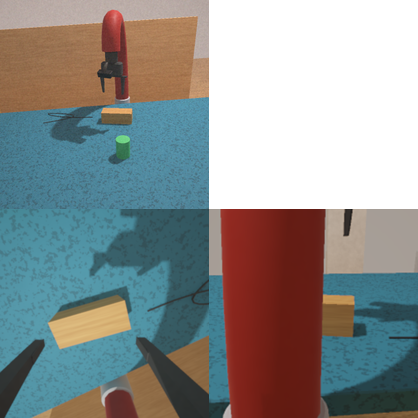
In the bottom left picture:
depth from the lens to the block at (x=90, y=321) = 20.8 cm
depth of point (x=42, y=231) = 19.4 cm
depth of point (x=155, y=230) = 22.0 cm
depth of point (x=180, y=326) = 30.0 cm
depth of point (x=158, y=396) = 54.4 cm
